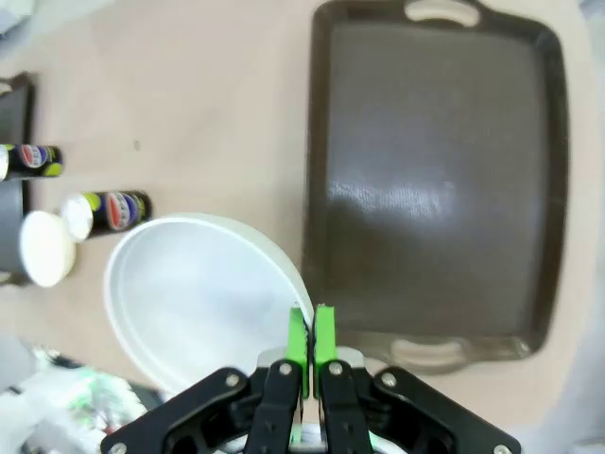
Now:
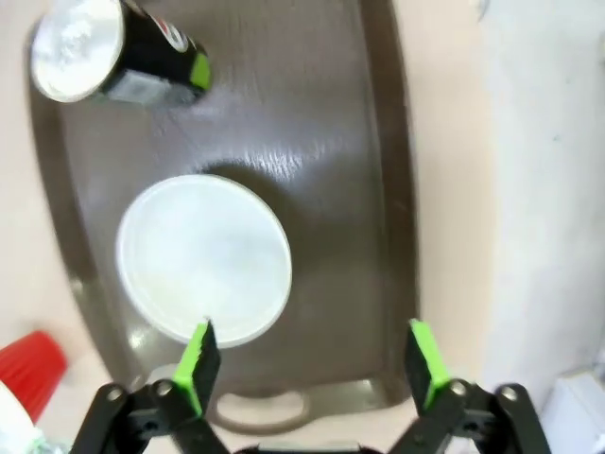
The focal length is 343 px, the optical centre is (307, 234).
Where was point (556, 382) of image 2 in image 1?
[575, 449]
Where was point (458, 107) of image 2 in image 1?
[587, 149]
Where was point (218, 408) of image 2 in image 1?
[394, 350]
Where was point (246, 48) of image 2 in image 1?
[481, 82]
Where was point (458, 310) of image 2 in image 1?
[573, 288]
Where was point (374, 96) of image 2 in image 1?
[547, 132]
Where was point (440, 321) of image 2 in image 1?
[562, 294]
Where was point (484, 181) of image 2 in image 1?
[596, 198]
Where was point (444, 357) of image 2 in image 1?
[559, 325]
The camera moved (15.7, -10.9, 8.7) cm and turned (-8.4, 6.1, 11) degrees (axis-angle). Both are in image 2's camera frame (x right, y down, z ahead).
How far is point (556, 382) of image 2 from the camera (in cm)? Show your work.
Match in image 1: (575, 449)
Lens distortion: too large to triangulate
Depth ≈ 140.6 cm
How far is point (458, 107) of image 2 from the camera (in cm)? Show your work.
Match in image 1: (587, 149)
Lens distortion: too large to triangulate
Depth ≈ 21.8 cm
